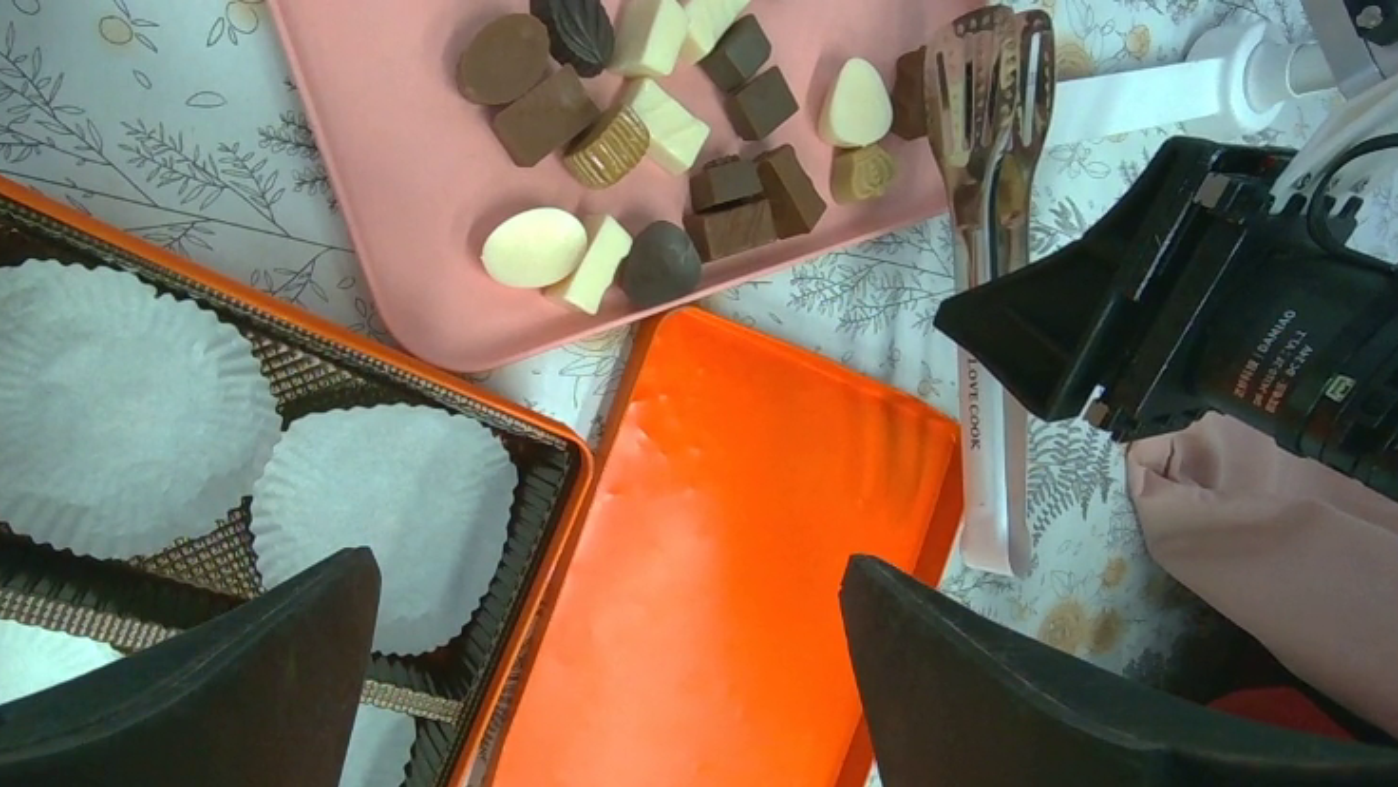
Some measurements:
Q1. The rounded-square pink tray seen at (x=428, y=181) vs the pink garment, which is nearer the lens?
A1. The rounded-square pink tray.

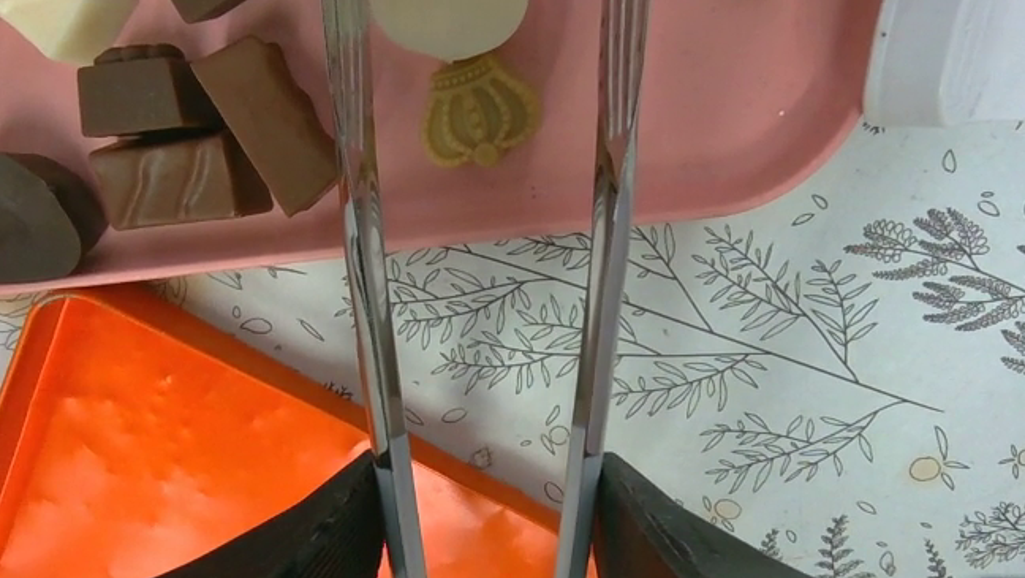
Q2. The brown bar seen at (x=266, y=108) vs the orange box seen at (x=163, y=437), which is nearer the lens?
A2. The brown bar.

